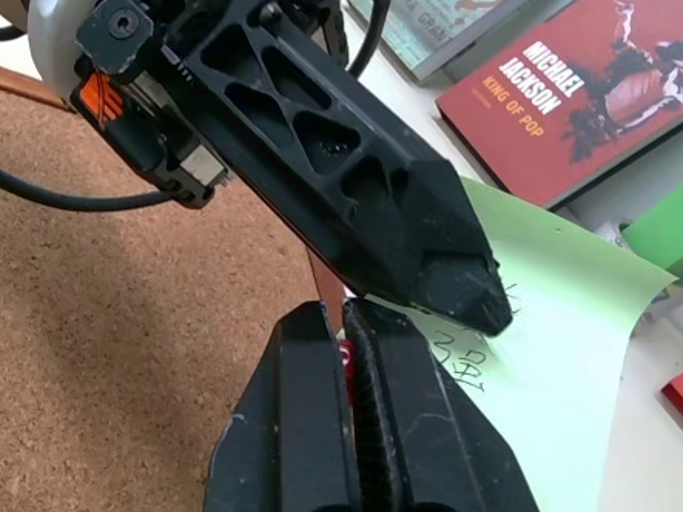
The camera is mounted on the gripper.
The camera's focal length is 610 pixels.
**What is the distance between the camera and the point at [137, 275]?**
Approximately 10.2 in.

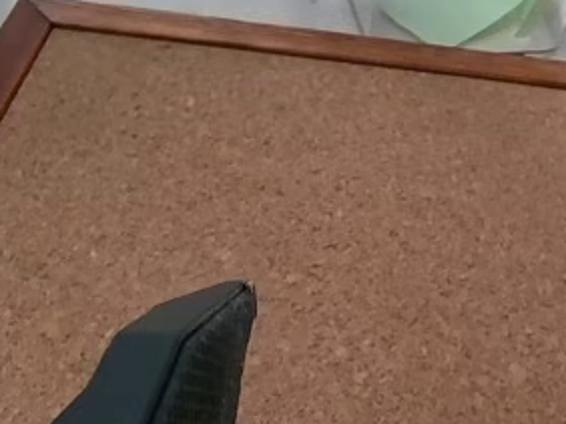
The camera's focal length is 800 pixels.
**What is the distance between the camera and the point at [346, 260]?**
Approximately 9.9 in.

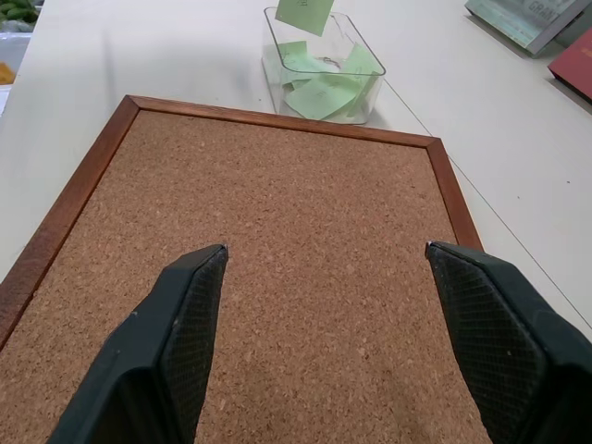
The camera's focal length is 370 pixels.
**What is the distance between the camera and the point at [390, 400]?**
Approximately 7.3 in.

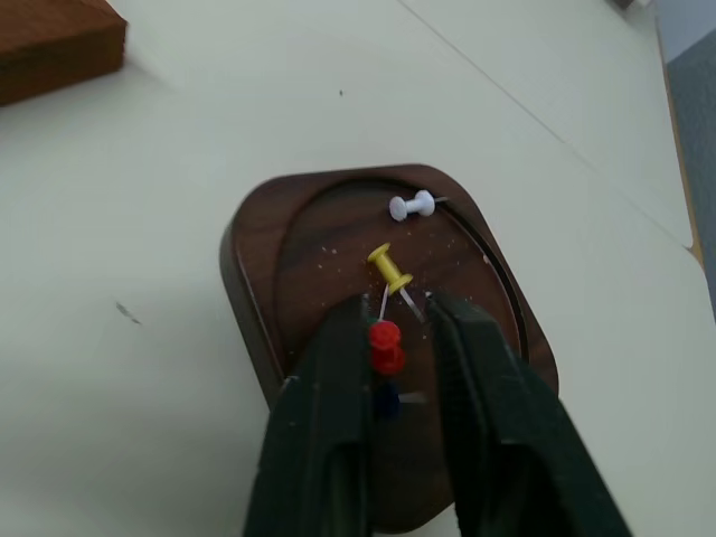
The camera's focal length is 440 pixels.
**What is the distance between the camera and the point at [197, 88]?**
Approximately 5.0 in.

